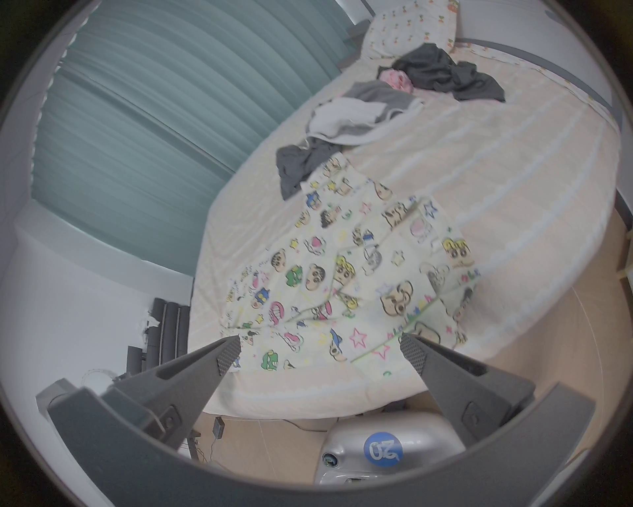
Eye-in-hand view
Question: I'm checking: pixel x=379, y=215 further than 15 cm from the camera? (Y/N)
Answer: Y

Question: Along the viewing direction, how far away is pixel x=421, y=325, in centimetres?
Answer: ~15.3 cm

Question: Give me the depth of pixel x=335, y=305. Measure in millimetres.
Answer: ~274 mm

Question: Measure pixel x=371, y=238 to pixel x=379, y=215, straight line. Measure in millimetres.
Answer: ~40 mm

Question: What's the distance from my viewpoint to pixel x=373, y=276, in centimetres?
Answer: ~26.0 cm

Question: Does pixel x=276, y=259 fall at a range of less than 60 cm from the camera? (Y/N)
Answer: Y

